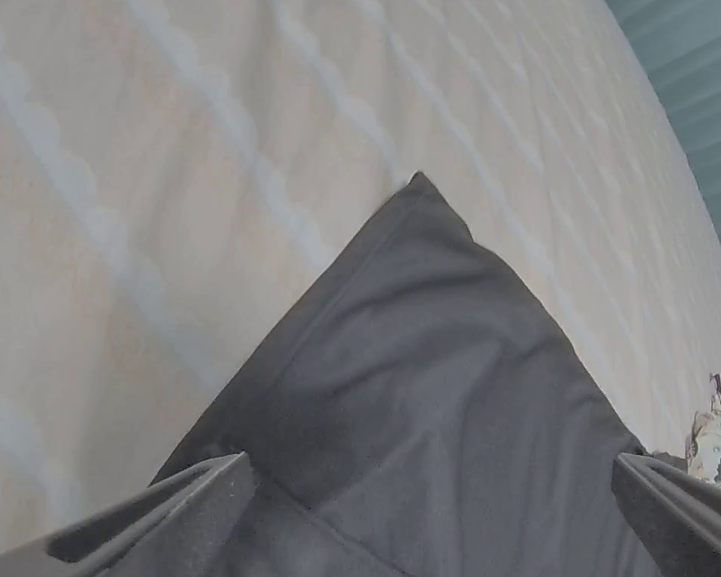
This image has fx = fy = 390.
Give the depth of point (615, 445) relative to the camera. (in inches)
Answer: approx. 12.3 in
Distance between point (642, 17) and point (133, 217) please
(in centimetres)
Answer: approx. 155.8 cm
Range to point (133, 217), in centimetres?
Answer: approx. 15.4 cm
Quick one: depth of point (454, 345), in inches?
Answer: approx. 8.8 in
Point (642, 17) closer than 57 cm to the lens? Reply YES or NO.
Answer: NO
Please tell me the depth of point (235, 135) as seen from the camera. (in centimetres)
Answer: approx. 18.4 cm
